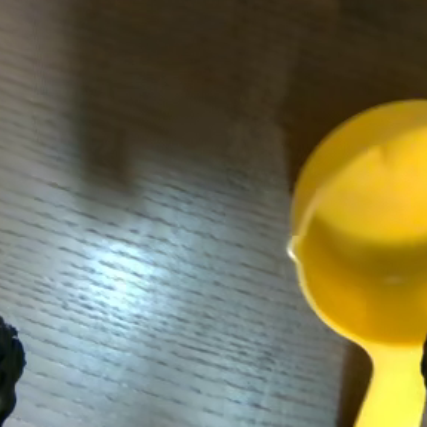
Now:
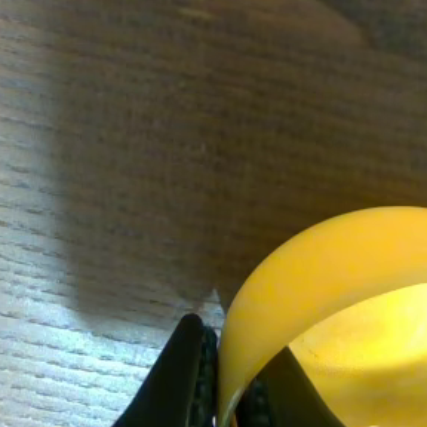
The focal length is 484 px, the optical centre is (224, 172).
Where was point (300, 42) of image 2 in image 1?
[297, 4]
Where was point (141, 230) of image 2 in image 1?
[173, 130]
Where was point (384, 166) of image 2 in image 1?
[348, 98]
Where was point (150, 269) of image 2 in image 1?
[176, 160]
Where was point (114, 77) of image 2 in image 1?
[167, 17]
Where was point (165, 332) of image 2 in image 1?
[181, 211]
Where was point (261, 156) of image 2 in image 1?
[264, 83]
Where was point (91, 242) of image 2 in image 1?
[136, 136]
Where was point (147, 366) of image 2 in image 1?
[165, 238]
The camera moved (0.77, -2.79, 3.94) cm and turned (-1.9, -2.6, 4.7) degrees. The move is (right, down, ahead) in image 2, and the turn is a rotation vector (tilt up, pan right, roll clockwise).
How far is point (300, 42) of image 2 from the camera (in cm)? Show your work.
Same point in image 1: (297, 4)
Lens distortion: small
With the camera's turn undone = (297, 4) rotated by (1.9, 2.6, -4.7) degrees = (306, -22)
Parallax in y = -22 - 42 = -64 px
Pixels from centre = -22 - 172 = -194 px
Depth = (focal length * move down - pixels from centre * move ahead) / parallax = (484 * (-2.79) - (-194) * 3.94) / (-64) = (-1350.36 - (-764.36)) / (-64) = -586 / (-64) = 9.2 cm
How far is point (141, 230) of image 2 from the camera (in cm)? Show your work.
Same point in image 1: (173, 130)
Lens distortion: small
With the camera's turn undone = (173, 130) rotated by (1.9, 2.6, -4.7) degrees = (191, 117)
Parallax in y = 117 - 230 = -113 px
Pixels from centre = 117 - 172 = -55 px
Depth = (focal length * move down - pixels from centre * move ahead) / parallax = (484 * (-2.79) - (-55) * 3.94) / (-113) = (-1350.36 - (-216.7)) / (-113) = -1133.66 / (-113) = 10.0 cm
